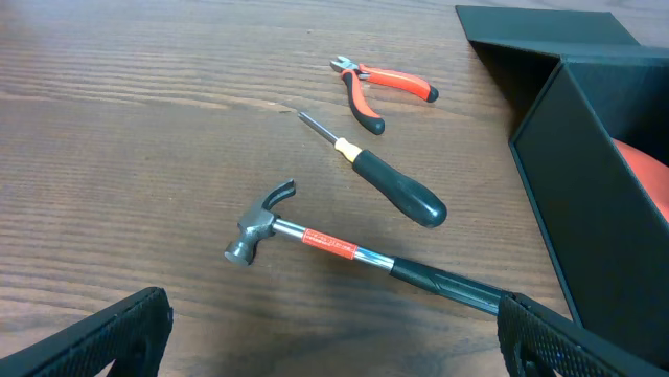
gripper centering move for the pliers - Right by 1.9 cm / up by 3.0 cm
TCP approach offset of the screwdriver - 13.0 cm
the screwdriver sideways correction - Right by 5.3 cm
